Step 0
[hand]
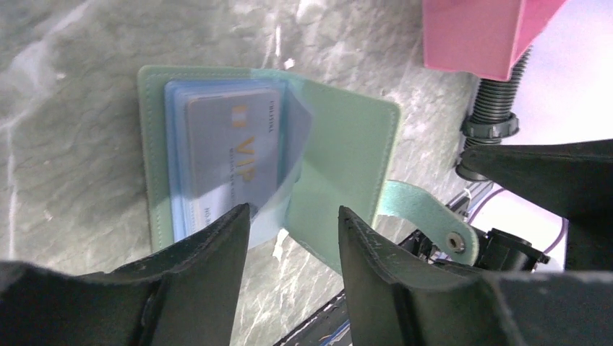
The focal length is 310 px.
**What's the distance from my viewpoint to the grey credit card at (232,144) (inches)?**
The camera is 6.6 inches from the grey credit card at (232,144).

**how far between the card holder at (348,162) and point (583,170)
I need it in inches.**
Roughly 4.5 inches.

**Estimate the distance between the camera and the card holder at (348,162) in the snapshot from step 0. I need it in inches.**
About 6.4 inches.

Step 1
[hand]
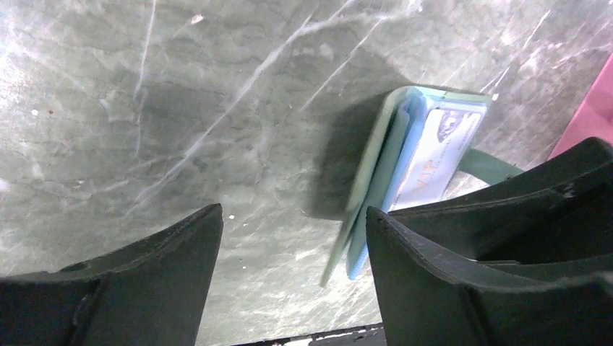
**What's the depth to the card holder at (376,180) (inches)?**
It's about 8.1 inches away.

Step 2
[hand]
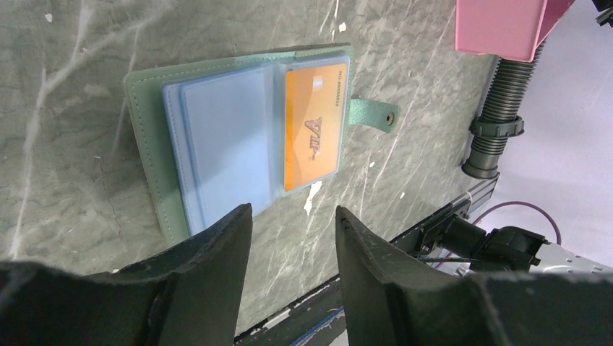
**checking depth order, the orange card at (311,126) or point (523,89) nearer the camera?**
The orange card at (311,126) is closest.

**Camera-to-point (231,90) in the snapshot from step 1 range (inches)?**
Around 5.3 inches.

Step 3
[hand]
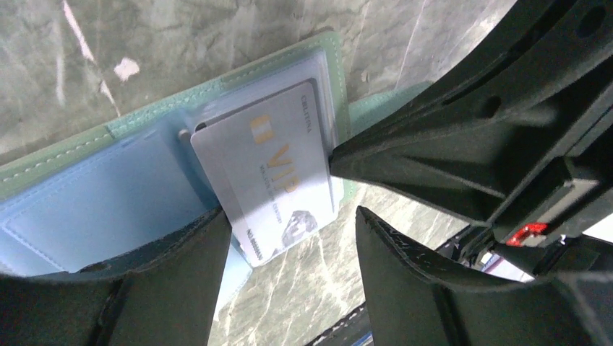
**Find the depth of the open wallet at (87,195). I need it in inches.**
About 4.5 inches.

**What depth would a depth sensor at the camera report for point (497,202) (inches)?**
About 5.3 inches from the camera.

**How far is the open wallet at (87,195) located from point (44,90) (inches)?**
1.5 inches

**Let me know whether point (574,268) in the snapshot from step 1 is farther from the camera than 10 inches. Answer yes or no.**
no

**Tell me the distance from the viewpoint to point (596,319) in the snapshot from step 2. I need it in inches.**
Estimated at 1.2 inches.

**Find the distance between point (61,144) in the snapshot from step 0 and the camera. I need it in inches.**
The camera is 4.9 inches from point (61,144) in the snapshot from step 0.

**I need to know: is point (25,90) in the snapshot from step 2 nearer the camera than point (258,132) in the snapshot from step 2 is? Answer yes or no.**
yes

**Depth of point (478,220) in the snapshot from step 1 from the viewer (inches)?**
I'd say 7.0 inches.

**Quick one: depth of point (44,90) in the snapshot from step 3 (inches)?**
Somewhere near 3.7 inches.

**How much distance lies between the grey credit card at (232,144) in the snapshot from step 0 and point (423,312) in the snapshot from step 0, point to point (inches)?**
Looks like 5.4 inches.

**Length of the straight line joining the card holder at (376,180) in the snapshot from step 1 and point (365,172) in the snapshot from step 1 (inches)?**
That's roughly 0.4 inches.

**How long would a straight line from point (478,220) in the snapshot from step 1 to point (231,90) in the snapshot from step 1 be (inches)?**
I'd say 6.0 inches.

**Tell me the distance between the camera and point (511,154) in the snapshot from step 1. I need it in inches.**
Somewhere near 11.7 inches.

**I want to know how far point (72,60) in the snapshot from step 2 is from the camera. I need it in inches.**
4.9 inches.

